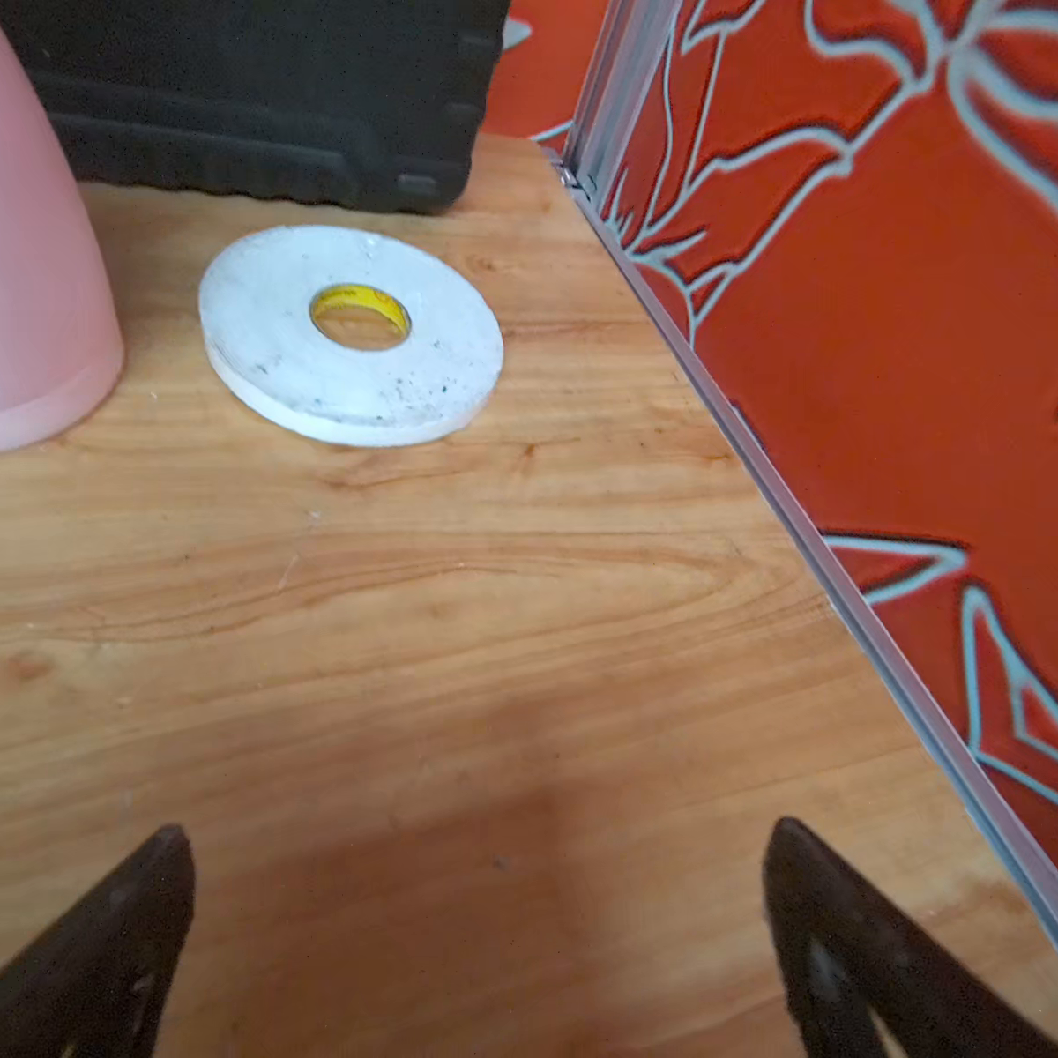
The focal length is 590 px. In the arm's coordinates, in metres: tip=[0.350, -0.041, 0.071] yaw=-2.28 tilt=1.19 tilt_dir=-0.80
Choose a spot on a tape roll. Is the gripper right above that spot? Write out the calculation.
Tape roll: pixel (403, 394)
Where the gripper would land: (426, 920)
Gap right in the picture ~ -0.023 m
Gap up in the picture ~ 0.161 m
Picture right, in the arm's axes = (cos(yaw), sin(yaw)) = (cos(-2.28), sin(-2.28)) = (-0.651, -0.759)
Picture up, in the arm's axes = (-sin(yaw), cos(yaw)) = (0.759, -0.651)
Move = gap right * picture right + gap up * picture up = -0.023 * (-0.651, -0.759) + 0.161 * (0.759, -0.651) = (0.137, -0.087) m
Target = tip + move = (0.350, -0.041) + (0.137, -0.087) = (0.487, -0.128) m
Distance to move = sqrt(0.137**2 + (-0.087)**2) = 0.162 m
Lined up (within 0.02 m)? 0.162 >= 0.02, so no
